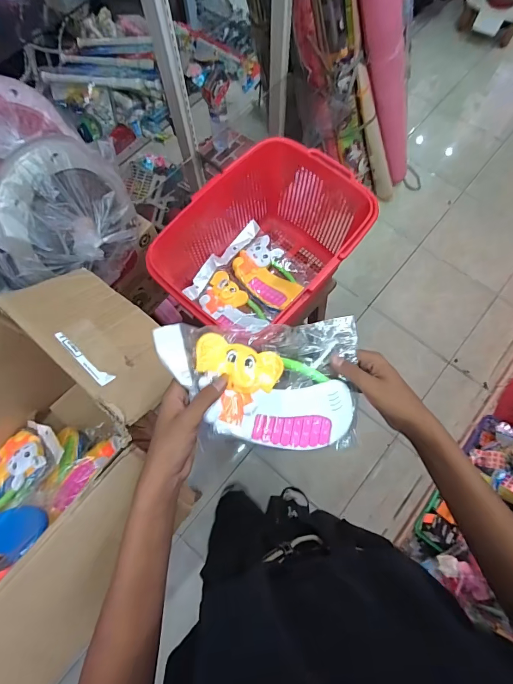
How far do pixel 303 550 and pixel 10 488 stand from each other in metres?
0.54

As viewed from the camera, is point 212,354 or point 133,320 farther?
point 133,320

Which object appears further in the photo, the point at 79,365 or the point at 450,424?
the point at 450,424

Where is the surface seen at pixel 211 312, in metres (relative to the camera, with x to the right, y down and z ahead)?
(-0.100, -0.065, 0.788)

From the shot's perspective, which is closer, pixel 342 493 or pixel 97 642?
pixel 97 642

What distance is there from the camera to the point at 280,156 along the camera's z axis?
72.7cm

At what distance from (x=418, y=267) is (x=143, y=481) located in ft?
4.96

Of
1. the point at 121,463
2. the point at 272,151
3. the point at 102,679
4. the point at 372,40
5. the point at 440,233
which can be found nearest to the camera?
the point at 102,679

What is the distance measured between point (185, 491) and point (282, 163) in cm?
65.4

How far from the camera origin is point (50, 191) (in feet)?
1.82

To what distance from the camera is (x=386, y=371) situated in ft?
1.38

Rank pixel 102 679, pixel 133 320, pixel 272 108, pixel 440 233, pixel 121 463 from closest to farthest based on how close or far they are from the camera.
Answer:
pixel 102 679 < pixel 121 463 < pixel 133 320 < pixel 272 108 < pixel 440 233

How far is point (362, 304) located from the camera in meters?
1.53

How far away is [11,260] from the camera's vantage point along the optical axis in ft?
1.88

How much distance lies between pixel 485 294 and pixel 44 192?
64.18 inches

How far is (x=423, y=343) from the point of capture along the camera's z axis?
1.47 metres

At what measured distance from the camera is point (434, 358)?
145.2 centimetres

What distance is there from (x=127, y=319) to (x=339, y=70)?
121.8 cm

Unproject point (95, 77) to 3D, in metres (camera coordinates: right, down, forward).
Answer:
(-0.455, -0.747, 1.001)

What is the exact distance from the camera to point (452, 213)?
5.419ft

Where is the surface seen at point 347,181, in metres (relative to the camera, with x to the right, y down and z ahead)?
(0.170, -0.301, 0.667)

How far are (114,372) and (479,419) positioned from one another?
4.486 feet

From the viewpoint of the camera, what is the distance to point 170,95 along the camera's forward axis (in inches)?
40.02
